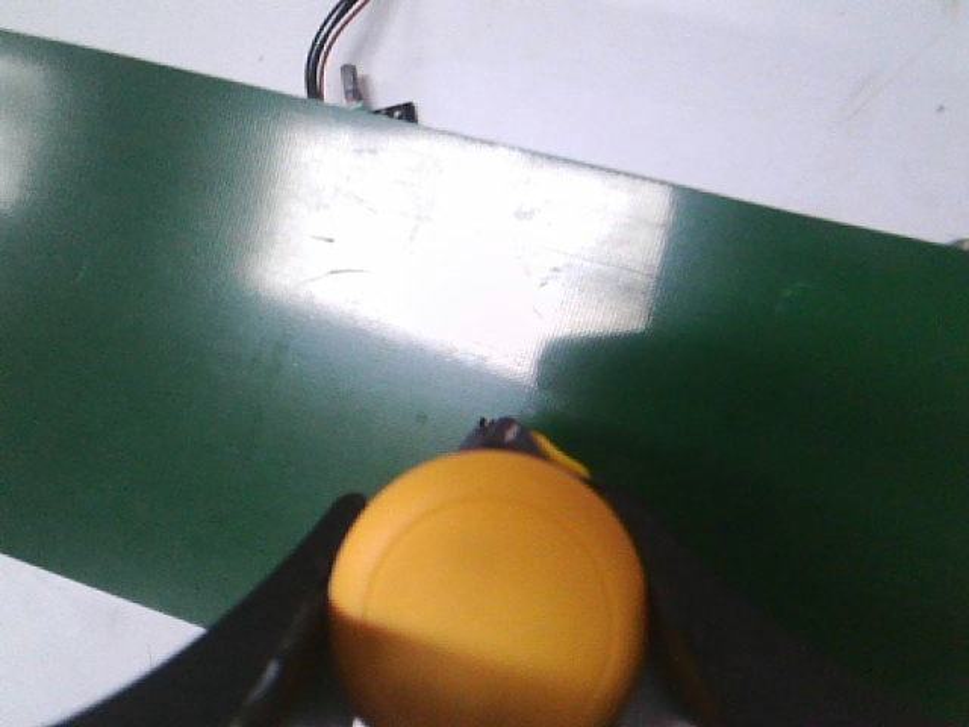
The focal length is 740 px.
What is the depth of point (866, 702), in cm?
6.4
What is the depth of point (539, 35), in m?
0.27
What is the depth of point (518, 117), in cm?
26.6
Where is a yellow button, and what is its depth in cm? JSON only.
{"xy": [489, 583], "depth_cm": 8.4}
